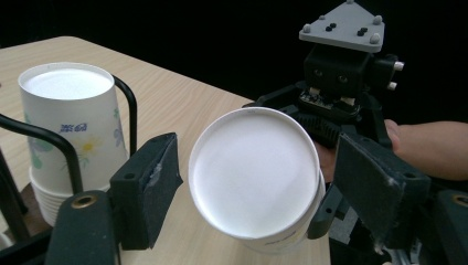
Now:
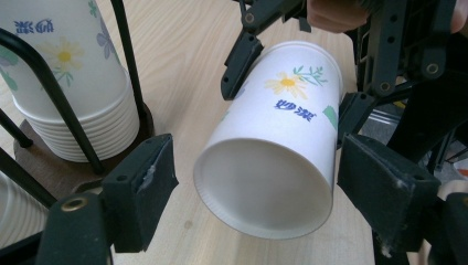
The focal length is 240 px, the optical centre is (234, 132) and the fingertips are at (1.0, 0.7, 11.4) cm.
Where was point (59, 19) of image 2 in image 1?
[92, 122]
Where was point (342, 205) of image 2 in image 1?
out of view
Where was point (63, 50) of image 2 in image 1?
[88, 142]
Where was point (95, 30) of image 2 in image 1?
[114, 127]
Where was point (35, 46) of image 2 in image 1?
[70, 140]
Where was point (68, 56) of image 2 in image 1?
[90, 147]
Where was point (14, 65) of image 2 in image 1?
[48, 151]
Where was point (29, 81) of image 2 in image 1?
[54, 163]
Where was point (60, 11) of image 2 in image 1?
[94, 117]
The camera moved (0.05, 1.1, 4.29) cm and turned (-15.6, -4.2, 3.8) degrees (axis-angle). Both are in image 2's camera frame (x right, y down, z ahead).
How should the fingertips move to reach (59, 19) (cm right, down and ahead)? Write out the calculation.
In image 1: (92, 122)
Lens distortion: small
With the camera's turn undone = (92, 122) rotated by (15.6, 4.2, -3.8) degrees = (107, 65)
Parallax in x = 107 − 59 = 48 px
Pixels from centre = 107 − 234 = -127 px
Depth = (focal length × move right − pixels from centre × move ahead) ÷ parallax = (240 × 0.05 − (-127) × 4.29) ÷ 48 = (12 − (-544.83)) ÷ 48 = 556.83 ÷ 48 = 11.6 cm
Right of the camera = (x − centre x) × depth ÷ focal length = (59 − 234) × 11.6 ÷ 240 = -8.5 cm
Down from the camera = (y − centre y) × depth ÷ focal length = (19 − 132) × 11.6 ÷ 240 = -5.5 cm
From the fingertips = (right, down, depth) − fingertips = (-8.5, -5.5, 11.6) − (1.0, 0.7, 11.4) = (-9.5, -6.2, 0.2) cm
If I closed now, would that point be between the fingertips? no
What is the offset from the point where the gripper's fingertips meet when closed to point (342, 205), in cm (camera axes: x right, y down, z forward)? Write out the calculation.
In image 1: out of view, so can't triangulate
Depth ≈ 22.0 cm
Right of the camera = (x − centre x) × depth ÷ focal length = (342 − 234) × 22.0 ÷ 240 = 9.9 cm
Down from the camera = (y − centre y) × depth ÷ focal length = (205 − 132) × 22.0 ÷ 240 = 6.7 cm
From the fingertips = (right, down, depth) − fingertips = (9.9, 6.7, 22.0) − (1.0, 0.7, 11.4) = (8.9, 6.0, 10.6) cm
If I closed now, would that point be between the fingertips? no
